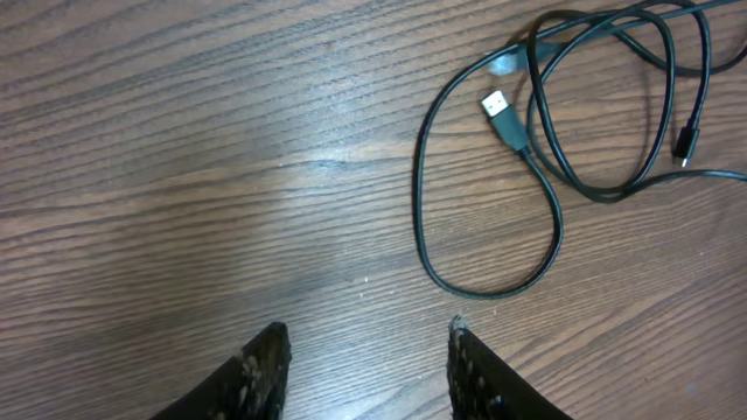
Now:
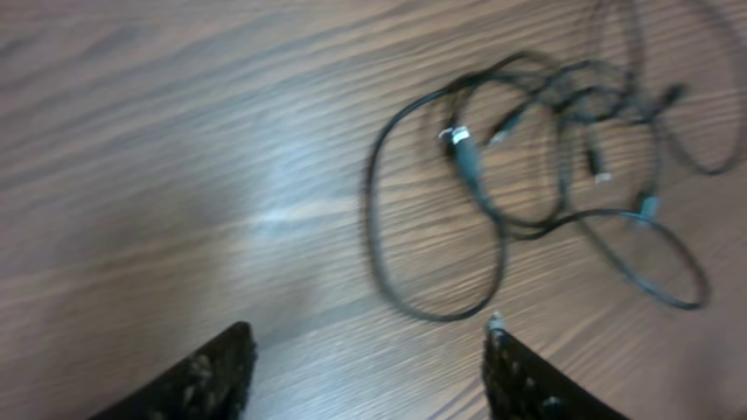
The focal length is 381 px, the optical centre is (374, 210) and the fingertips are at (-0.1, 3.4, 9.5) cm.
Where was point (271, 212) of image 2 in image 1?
[333, 150]
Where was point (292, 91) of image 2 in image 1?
[362, 21]
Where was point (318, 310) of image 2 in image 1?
[373, 256]
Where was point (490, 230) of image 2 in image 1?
[561, 190]
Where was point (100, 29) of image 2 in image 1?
out of view
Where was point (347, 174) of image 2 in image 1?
[414, 116]
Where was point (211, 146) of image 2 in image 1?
[277, 75]
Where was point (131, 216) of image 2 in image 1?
[195, 142]
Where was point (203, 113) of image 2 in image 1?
[269, 39]
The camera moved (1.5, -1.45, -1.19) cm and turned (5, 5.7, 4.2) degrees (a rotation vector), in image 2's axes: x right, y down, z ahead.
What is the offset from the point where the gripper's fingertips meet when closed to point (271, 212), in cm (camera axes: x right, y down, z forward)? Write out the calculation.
In image 1: (333, 150)
Lens distortion: small
With the camera's turn undone = (333, 150) rotated by (-5, -5.7, -4.2) degrees = (292, 188)
Parallax in y = 188 - 212 = -24 px
Pixels from centre = 188 - 210 = -22 px
Depth = (focal length * move down - pixels from centre * move ahead) / parallax = (381 * (-1.45) - (-22) * (-1.19)) / (-24) = (-552.45 - 26.18) / (-24) = -578.63 / (-24) = 24.1 cm
Right of the camera = (x - centre x) * depth / focal length = (271 - 374) * 24.1 / 381 = -6.5 cm
Down from the camera = (y - centre y) * depth / focal length = (212 - 210) * 24.1 / 381 = 0.1 cm
From the fingertips = (right, down, depth) - fingertips = (-6.5, 0.1, 24.1) - (-0.1, 3.4, 9.5) = (-6.4, -3.3, 14.6) cm
Between the fingers? no
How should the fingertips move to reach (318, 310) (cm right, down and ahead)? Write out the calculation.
In image 1: (373, 256)
Lens distortion: small
With the camera's turn undone = (373, 256) rotated by (-5, -5.7, -4.2) degrees = (339, 292)
Parallax in x = 339 - 318 = 21 px
Pixels from centre = 339 - 374 = -35 px
Depth = (focal length * move right - pixels from centre * move ahead) / parallax = (381 * 1.5 - (-35) * (-1.19)) / 21 = (571.5 - 41.65) / 21 = 529.85 / 21 = 25.2 cm
Right of the camera = (x - centre x) * depth / focal length = (318 - 374) * 25.2 / 381 = -3.7 cm
Down from the camera = (y - centre y) * depth / focal length = (310 - 210) * 25.2 / 381 = 6.6 cm
From the fingertips = (right, down, depth) - fingertips = (-3.7, 6.6, 25.2) - (-0.1, 3.4, 9.5) = (-3.6, 3.2, 15.7) cm
Between the fingers? no
